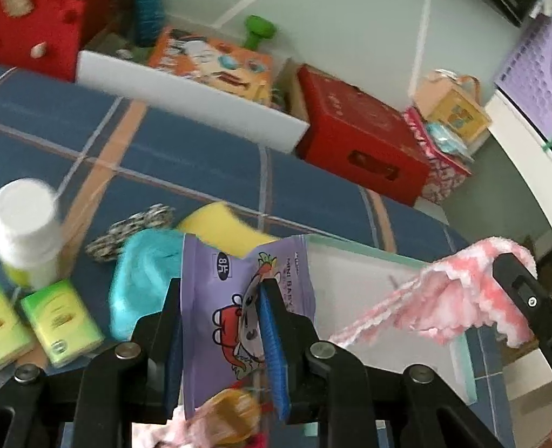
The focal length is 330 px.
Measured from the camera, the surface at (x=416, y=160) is 0.713m away.
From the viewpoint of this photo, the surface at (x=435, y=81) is 0.769m away.
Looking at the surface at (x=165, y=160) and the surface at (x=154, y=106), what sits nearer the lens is the surface at (x=165, y=160).
